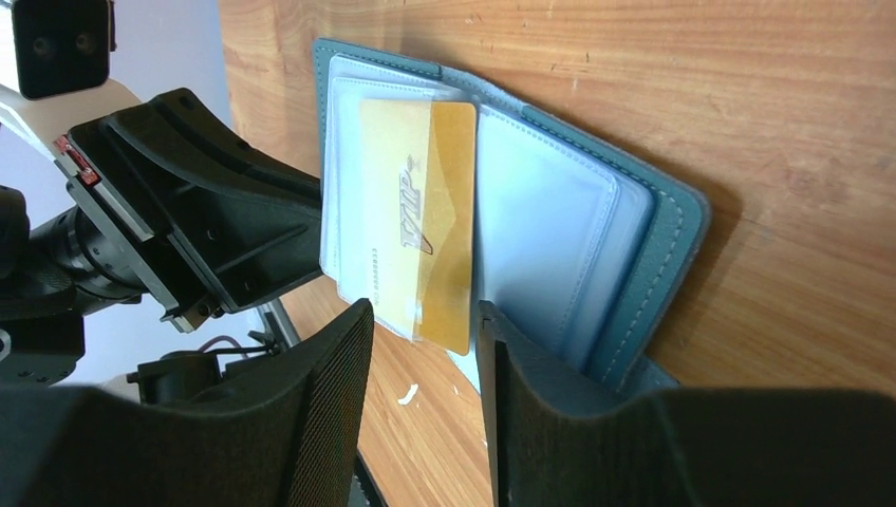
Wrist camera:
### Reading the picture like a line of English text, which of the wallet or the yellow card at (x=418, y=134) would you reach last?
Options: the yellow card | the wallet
the wallet

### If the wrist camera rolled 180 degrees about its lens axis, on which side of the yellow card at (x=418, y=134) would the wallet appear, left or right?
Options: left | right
left

